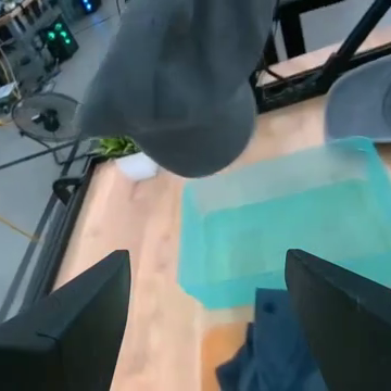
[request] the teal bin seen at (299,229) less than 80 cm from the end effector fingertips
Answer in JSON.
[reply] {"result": true}
